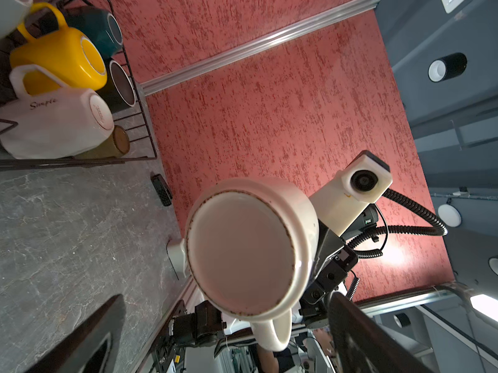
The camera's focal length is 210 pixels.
Distance from the claw tips to the white mug at (x=63, y=118) is estimated at 27.9 cm.
To be in line with the dark mug at (x=117, y=92), the fingertips should slide 19.0 cm to the left.
In the eye-in-hand camera, the up/down gap between the gripper's aim and the dark mug at (x=117, y=92) is 5.8 cm up.
Looking down the gripper's axis, the fingertips are behind the dark mug at (x=117, y=92) by 34.9 cm.
In the end effector's own frame, reaching the yellow mug at (x=63, y=51) takes a move of 21.9 cm to the left, 11.3 cm up and 27.6 cm forward.
